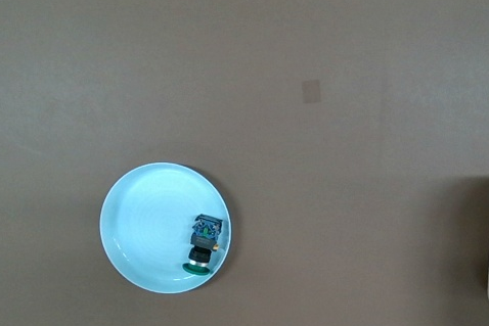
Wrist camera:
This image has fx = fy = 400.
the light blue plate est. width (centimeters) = 18
